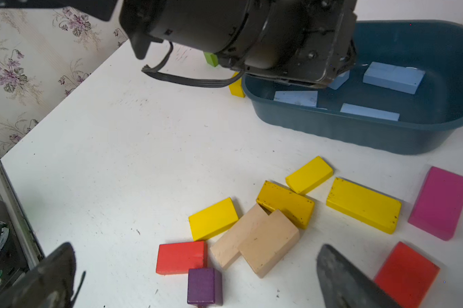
Q1. How far apart sideways are the gripper tips and the purple block @ (206, 280), and in what direction? In m, please.
A1. Right: 0.007m

Q2. Give the two-axis move, ignoring depth, that centers the gripper on the red block @ (407, 274).
1: left: 0.180m; up: 0.107m
2: left: 0.180m; down: 0.107m
3: right: 0.180m; down: 0.107m
4: right: 0.180m; up: 0.107m
A2. 3

Q3. Does the pink block @ (434, 216) sit on the left-hand side of the gripper in this picture?
1: Yes
2: No
A3. 2

Q4. Forward gap along the gripper's pointing direction between gripper tips and the purple block @ (206, 280)?
1: 0.083m
2: 0.021m
3: 0.010m
4: 0.042m
A4. 1

Q5. Is the pink block @ (434, 216) beyond where the jaws end up after a 0.05m advance along their pointing direction?
1: No
2: Yes
A5. 2

Q6. Looking at the wrist feed, should the fingers be moved up or down to point at the purple block @ (206, 280)?
1: down
2: up
A6. 1

